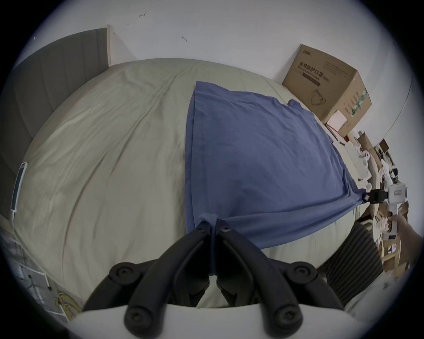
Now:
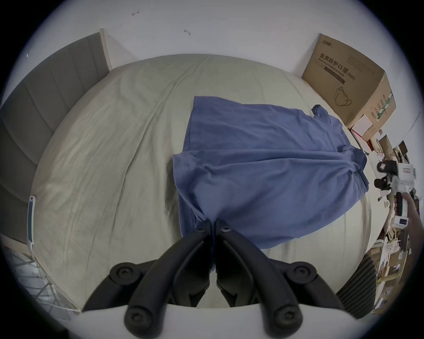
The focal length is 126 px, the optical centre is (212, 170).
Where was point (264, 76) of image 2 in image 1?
[248, 79]
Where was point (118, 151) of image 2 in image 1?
[130, 112]
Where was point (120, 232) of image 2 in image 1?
[127, 166]
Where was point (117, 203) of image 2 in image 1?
[127, 144]
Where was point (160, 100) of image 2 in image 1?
[164, 85]
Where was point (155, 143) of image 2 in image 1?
[164, 107]
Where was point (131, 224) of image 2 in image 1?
[140, 157]
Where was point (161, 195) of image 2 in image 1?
[171, 136]
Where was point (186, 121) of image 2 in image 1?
[187, 97]
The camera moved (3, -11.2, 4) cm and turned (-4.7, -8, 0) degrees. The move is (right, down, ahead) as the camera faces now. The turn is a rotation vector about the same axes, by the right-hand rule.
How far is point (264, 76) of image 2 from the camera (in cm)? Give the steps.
Same point in image 1: (248, 79)
Lens distortion: too large to triangulate
Estimated depth ≈ 45.4 cm
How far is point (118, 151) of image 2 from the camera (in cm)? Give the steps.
Same point in image 1: (130, 112)
Lens distortion: too large to triangulate
Estimated depth ≈ 19.4 cm
